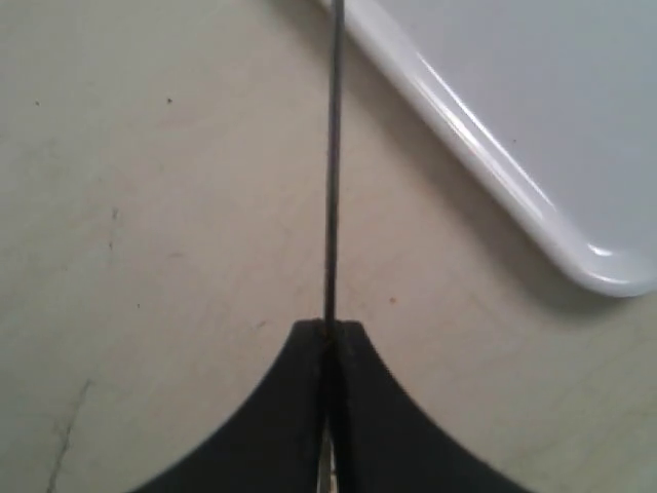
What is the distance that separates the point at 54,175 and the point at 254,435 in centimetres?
17.5

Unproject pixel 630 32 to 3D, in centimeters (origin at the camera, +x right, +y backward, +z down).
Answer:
(12.2, -20.5, -7.7)

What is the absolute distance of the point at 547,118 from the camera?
0.204 metres

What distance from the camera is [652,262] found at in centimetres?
19.9

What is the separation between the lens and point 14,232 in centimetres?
20.6

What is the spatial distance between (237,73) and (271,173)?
43 millimetres

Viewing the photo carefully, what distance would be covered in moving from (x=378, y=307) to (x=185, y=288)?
7.8 centimetres

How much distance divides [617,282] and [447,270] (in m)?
0.063

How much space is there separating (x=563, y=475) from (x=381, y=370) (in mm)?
154

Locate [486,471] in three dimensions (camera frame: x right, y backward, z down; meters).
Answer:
(0.020, -0.064, 0.031)

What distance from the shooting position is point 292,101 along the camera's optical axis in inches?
8.16

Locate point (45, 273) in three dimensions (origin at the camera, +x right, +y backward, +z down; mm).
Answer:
(-113, -205, 20)

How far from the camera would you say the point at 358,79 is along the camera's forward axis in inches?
8.16

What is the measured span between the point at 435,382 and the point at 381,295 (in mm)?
40

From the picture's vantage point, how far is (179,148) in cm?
20.7

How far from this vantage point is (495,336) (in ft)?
0.663

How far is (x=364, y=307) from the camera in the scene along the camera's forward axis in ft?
0.666

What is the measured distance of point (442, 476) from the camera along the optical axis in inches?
2.43
